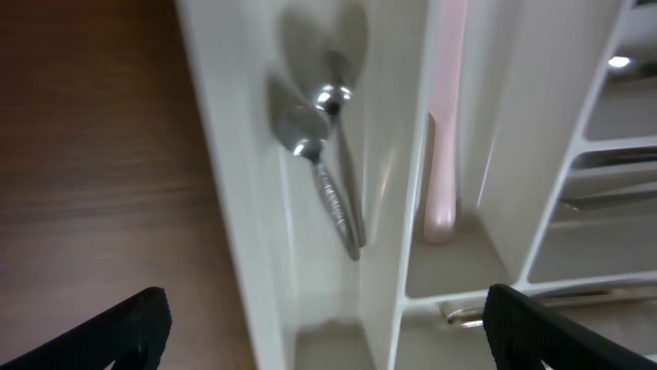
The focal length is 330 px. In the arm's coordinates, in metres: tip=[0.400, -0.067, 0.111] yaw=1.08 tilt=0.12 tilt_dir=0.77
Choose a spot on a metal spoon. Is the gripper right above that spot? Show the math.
Metal spoon: at (302, 130)
Where the gripper would land: (306, 155)
Offset right in the image ~ -0.001 m
Offset up in the image ~ 0.015 m
Image right, in the arm's axes = (cos(yaw), sin(yaw)) = (cos(1.08), sin(1.08)) = (0.471, 0.882)
Image up, in the arm's axes = (-sin(yaw), cos(yaw)) = (-0.882, 0.471)
Move = offset right * image right + offset up * image up = -0.001 * (0.471, 0.882) + 0.015 * (-0.882, 0.471) = (-0.014, 0.006) m
New position = tip + move = (0.400, -0.067) + (-0.014, 0.006) = (0.386, -0.061) m
Length of the move = sqrt((-0.014)**2 + 0.006**2) = 0.015 m
Lined up (within 0.02 m)? 0.015 < 0.02, so yes
